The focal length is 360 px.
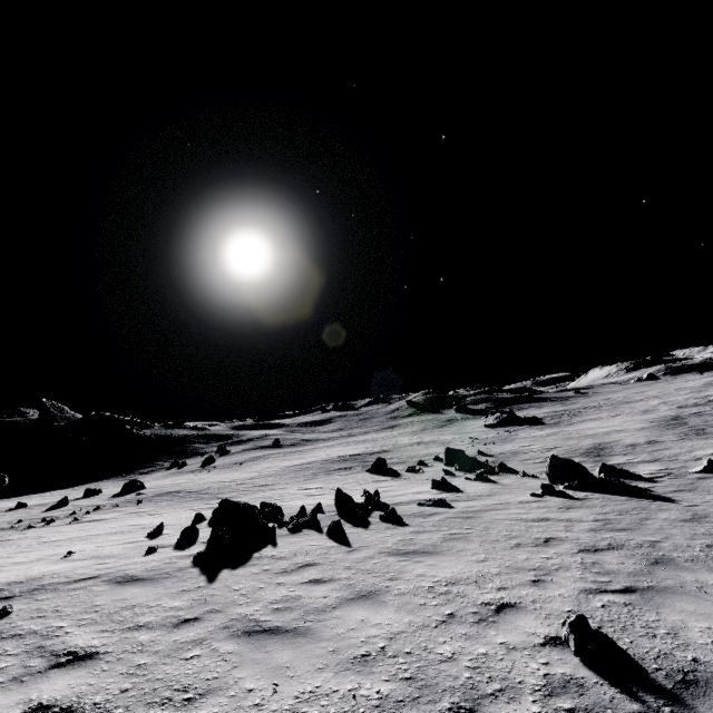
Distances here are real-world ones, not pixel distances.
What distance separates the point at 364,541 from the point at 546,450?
911 inches

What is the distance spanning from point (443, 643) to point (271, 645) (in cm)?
223

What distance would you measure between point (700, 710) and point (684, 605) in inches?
103

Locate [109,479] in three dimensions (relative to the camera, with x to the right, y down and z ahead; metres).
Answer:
(-39.13, 19.52, 56.53)

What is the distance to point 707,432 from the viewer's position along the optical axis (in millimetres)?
25062

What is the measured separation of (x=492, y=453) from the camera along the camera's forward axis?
96.0ft

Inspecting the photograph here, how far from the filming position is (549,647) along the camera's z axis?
438 cm

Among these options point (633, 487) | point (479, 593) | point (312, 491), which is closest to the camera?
point (479, 593)

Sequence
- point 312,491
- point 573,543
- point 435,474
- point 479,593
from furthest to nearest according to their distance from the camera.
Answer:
point 435,474 → point 312,491 → point 573,543 → point 479,593

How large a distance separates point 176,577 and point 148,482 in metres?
41.5

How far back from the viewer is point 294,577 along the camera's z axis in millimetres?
7066

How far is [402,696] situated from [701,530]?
9.56m

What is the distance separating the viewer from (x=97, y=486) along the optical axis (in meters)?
50.4

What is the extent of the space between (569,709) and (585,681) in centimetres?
54

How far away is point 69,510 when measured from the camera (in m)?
24.6

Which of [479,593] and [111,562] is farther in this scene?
[111,562]

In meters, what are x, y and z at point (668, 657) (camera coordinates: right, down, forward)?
(3.63, 3.50, 4.14)

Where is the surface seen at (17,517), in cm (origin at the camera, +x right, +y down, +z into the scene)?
(-2318, 1100, 2436)

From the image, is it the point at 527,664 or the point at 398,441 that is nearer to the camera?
the point at 527,664

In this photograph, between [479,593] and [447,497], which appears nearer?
[479,593]

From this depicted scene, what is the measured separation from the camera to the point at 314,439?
7531cm

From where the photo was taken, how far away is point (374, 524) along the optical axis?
11336mm

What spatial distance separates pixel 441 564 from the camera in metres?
7.46
